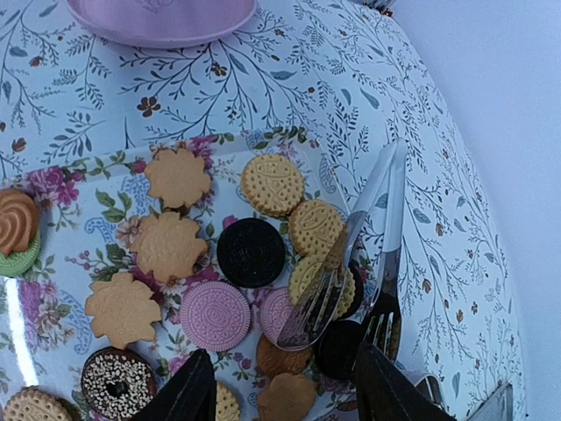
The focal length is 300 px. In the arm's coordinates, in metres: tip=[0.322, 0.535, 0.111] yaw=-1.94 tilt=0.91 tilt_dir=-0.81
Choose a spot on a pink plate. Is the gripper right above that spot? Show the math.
Pink plate: pixel (152, 24)
Where the gripper would land: (215, 341)
Offset right in the picture ≈ -0.081 m
Offset up in the picture ≈ 0.257 m
Picture right, in the arm's axes = (cos(yaw), sin(yaw)) = (cos(-1.94), sin(-1.94)) = (-0.361, -0.933)
Picture up, in the arm's axes = (-sin(yaw), cos(yaw)) = (0.933, -0.361)
Move = offset right · picture right + offset up · picture up = -0.081 · (-0.361, -0.933) + 0.257 · (0.933, -0.361) = (0.269, -0.017) m
Target = tip + move = (0.322, 0.535) + (0.269, -0.017) = (0.591, 0.518) m
Length of the move = √(0.269² + (-0.017)²) = 0.270 m
Lined up (within 0.02 m)? 0.270 ≥ 0.02, so no
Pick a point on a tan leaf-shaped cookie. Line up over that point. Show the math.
Tan leaf-shaped cookie: pixel (168, 247)
Where the gripper would land: (215, 341)
Offset right in the picture ≈ -0.032 m
Offset up in the picture ≈ 0.054 m
Picture right, in the arm's axes = (cos(yaw), sin(yaw)) = (cos(-1.94), sin(-1.94)) = (-0.361, -0.933)
Picture up, in the arm's axes = (-sin(yaw), cos(yaw)) = (0.933, -0.361)
Move = offset right · picture right + offset up · picture up = -0.032 · (-0.361, -0.933) + 0.054 · (0.933, -0.361) = (0.062, 0.010) m
Target = tip + move = (0.322, 0.535) + (0.062, 0.010) = (0.384, 0.545) m
Length of the move = √(0.062² + 0.010²) = 0.063 m
Lined up before the move (within 0.02 m)? 0.063 ≥ 0.02, so no
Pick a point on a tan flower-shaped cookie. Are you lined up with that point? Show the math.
Tan flower-shaped cookie: pixel (121, 307)
Where the gripper would land: (215, 341)
Offset right in the picture ≈ -0.057 m
Offset up in the picture ≈ 0.018 m
Picture right, in the arm's axes = (cos(yaw), sin(yaw)) = (cos(-1.94), sin(-1.94)) = (-0.361, -0.933)
Picture up, in the arm's axes = (-sin(yaw), cos(yaw)) = (0.933, -0.361)
Move = offset right · picture right + offset up · picture up = -0.057 · (-0.361, -0.933) + 0.018 · (0.933, -0.361) = (0.037, 0.047) m
Target = tip + move = (0.322, 0.535) + (0.037, 0.047) = (0.359, 0.582) m
Length of the move = √(0.037² + 0.047²) = 0.060 m
Lined up (within 0.02 m)? 0.060 ≥ 0.02, so no
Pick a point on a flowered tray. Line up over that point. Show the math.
Flowered tray: pixel (92, 201)
Where the gripper would land: (215, 341)
Offset right in the picture ≈ -0.084 m
Offset up in the picture ≈ 0.082 m
Picture right, in the arm's axes = (cos(yaw), sin(yaw)) = (cos(-1.94), sin(-1.94)) = (-0.361, -0.933)
Picture up, in the arm's axes = (-sin(yaw), cos(yaw)) = (0.933, -0.361)
Move = offset right · picture right + offset up · picture up = -0.084 · (-0.361, -0.933) + 0.082 · (0.933, -0.361) = (0.107, 0.049) m
Target = tip + move = (0.322, 0.535) + (0.107, 0.049) = (0.429, 0.584) m
Length of the move = √(0.107² + 0.049²) = 0.118 m
Lined up before the move (within 0.02 m)? 0.118 ≥ 0.02, so no
